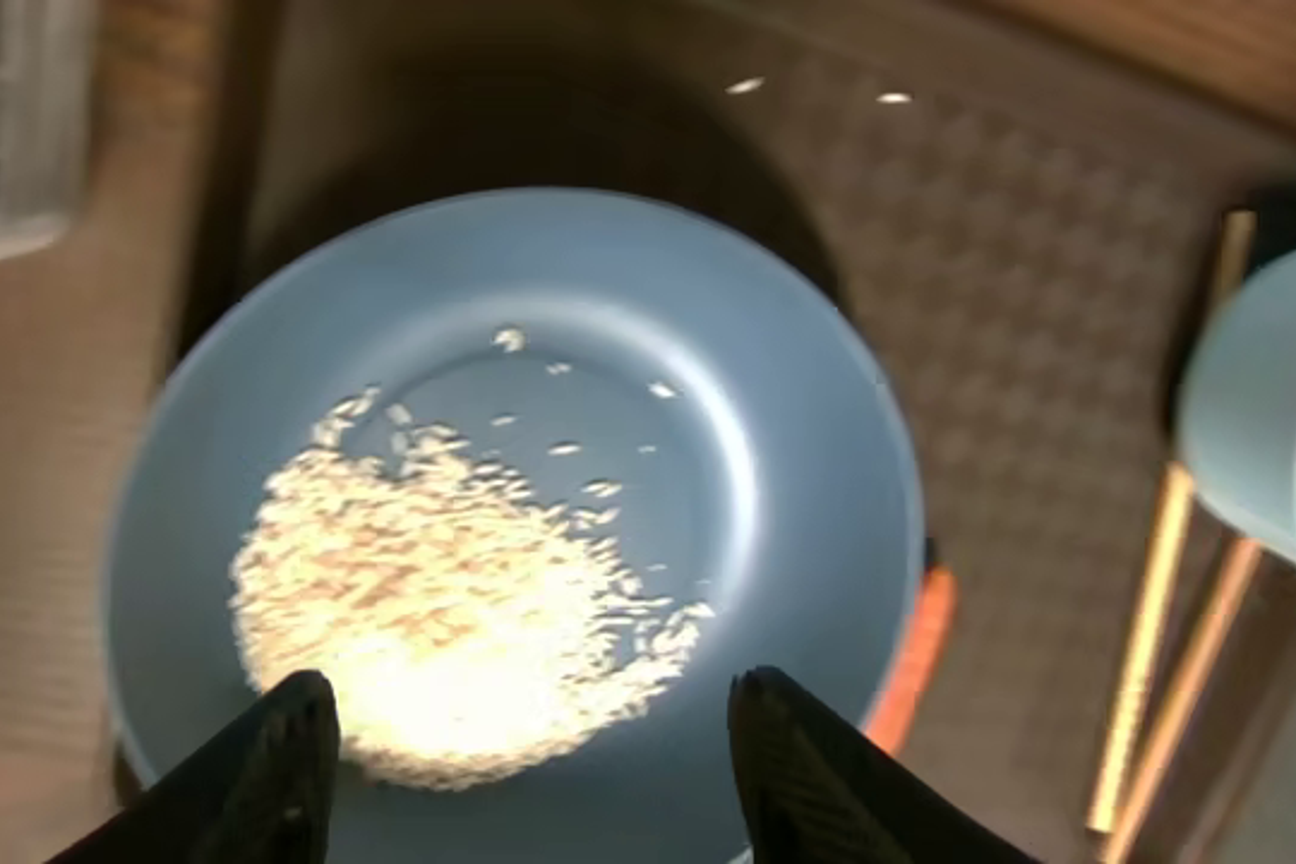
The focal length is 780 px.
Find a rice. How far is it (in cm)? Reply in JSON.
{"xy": [459, 598], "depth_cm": 22.7}
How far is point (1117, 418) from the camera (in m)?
0.27
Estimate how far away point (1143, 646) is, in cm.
29.1
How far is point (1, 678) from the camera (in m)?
0.22
